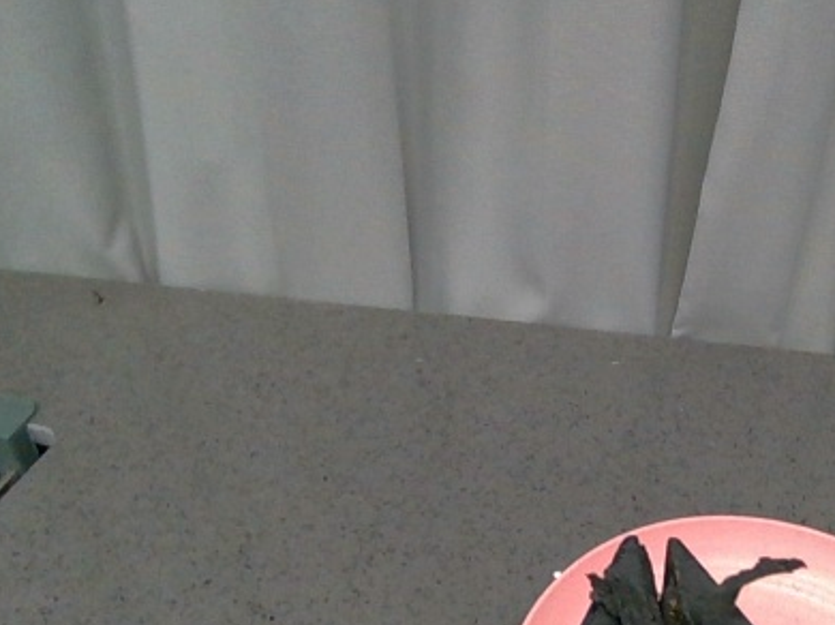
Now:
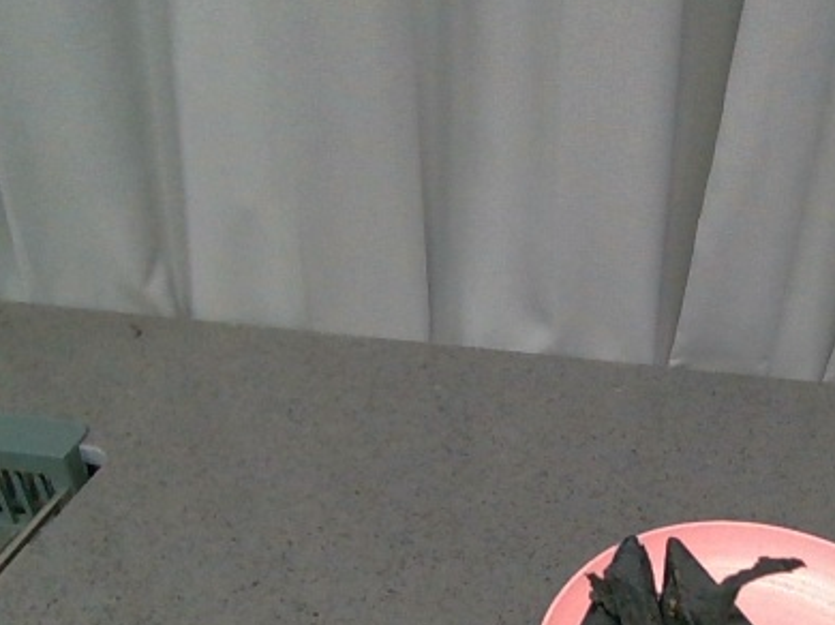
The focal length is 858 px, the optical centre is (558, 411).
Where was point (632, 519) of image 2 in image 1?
[626, 509]
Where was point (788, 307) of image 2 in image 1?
[802, 273]
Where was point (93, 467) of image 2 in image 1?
[42, 448]
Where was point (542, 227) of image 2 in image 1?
[533, 185]
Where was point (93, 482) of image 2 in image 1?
[38, 466]
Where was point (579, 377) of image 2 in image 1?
[573, 349]
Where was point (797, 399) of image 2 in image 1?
[810, 374]
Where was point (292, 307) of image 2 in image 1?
[265, 272]
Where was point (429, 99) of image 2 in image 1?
[406, 42]
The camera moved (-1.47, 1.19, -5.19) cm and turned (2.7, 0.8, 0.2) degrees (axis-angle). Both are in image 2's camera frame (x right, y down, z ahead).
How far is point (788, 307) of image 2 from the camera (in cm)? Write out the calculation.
Same point in image 1: (802, 273)
Lens distortion: small
Without the rotation = (802, 273) rotated by (-2.7, -0.8, -0.2) degrees = (787, 314)
Parallax in y = 314 - 307 = 7 px, too small to triangulate
Estimated depth ≈ 68.4 cm
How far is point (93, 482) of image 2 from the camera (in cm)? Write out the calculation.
Same point in image 1: (38, 466)
Lens distortion: small
Without the rotation = (38, 466) rotated by (-2.7, -0.8, -0.2) degrees = (20, 509)
Parallax in x = 20 - 93 = -73 px
Pixels from centre = 20 - 558 = -538 px
Depth = (focal length × move right - pixels from centre × move ahead) / parallax = (858 × (-1.47) - (-538) × (-5.19)) / (-73) = (-1261.26 - 2792.22) / (-73) = -4053.48 / (-73) = 55.5 cm
